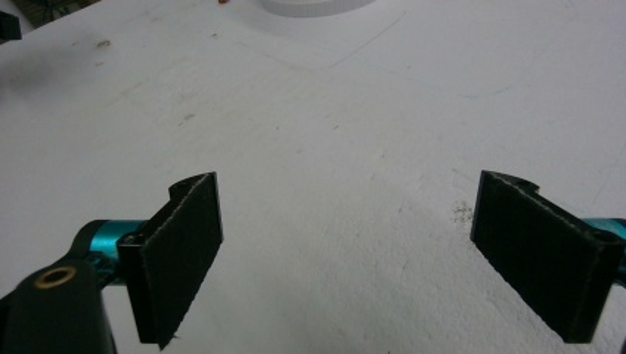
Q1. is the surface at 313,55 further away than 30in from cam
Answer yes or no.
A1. no

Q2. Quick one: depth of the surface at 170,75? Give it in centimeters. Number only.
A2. 31.6

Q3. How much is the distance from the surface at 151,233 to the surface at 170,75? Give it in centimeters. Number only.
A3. 29.4

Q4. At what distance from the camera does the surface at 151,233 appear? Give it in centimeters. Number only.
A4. 6.7

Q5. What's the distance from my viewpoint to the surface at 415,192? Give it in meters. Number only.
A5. 0.184

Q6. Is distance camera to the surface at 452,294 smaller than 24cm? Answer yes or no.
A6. yes

